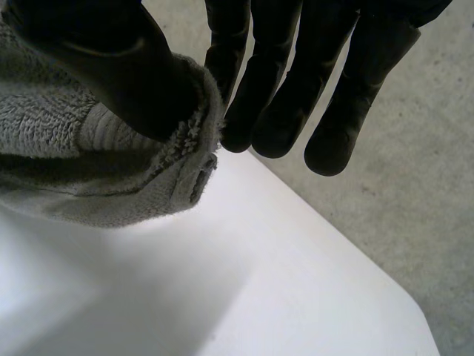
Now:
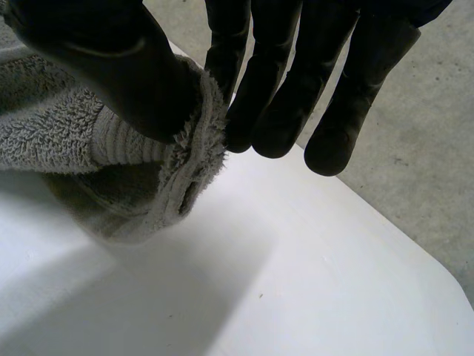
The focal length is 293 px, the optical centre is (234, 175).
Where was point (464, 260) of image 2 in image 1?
[427, 287]
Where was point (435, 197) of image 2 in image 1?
[400, 226]
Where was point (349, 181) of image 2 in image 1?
[320, 208]
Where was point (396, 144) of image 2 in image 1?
[364, 174]
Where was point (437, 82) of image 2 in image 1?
[400, 118]
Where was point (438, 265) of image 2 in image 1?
[402, 292]
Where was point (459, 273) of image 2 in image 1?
[422, 300]
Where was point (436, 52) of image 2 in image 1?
[399, 90]
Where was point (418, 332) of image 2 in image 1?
out of view
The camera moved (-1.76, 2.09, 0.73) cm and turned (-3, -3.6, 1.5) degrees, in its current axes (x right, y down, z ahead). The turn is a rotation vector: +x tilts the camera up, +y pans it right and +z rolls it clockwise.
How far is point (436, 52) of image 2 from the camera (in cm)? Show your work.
In image 1: (399, 90)
Lens distortion: small
Without the rotation = (399, 90) rotated by (3, 3.6, -1.5) degrees = (425, 65)
Parallax in y = 65 - 52 = 13 px
Pixels from centre = 65 - 175 = -110 px
Depth = (focal length * move down - pixels from centre * move ahead) / parallax = (293 * 2.09 - (-110) * 0.73) / 13 = (612.37 - (-80.3)) / 13 = 692.67 / 13 = 53.3 cm
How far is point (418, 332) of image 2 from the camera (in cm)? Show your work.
In image 1: out of view, so can't triangulate
Depth ≈ 32.8 cm
